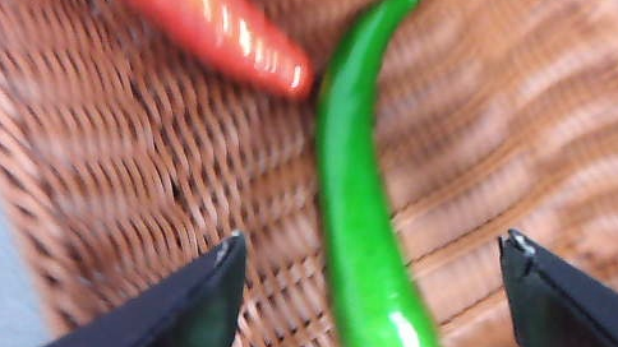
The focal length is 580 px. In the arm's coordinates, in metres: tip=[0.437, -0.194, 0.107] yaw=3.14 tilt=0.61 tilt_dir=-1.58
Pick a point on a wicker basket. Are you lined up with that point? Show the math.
Wicker basket: at (540, 109)
Where the gripper would land, going straight down: (376, 261)
Error right in the picture ≈ 0.062 m
Error up in the picture ≈ 0.056 m
Picture right, in the arm's axes = (cos(yaw), sin(yaw)) = (cos(3.14), sin(3.14)) = (-1.000, 0.002)
Picture up, in the arm's axes = (-sin(yaw), cos(yaw)) = (-0.002, -1.000)
Move = error right * picture right + error up * picture up = 0.062 * (-1.000, 0.002) + 0.056 * (-0.002, -1.000) = (-0.062, -0.056) m
New position = tip + move = (0.437, -0.194) + (-0.062, -0.056) = (0.375, -0.250) m
Length of the move = sqrt((-0.062)^2 + (-0.056)^2) = 0.084 m
Lined up (within 0.02 m)? 0.084 >= 0.02, so no
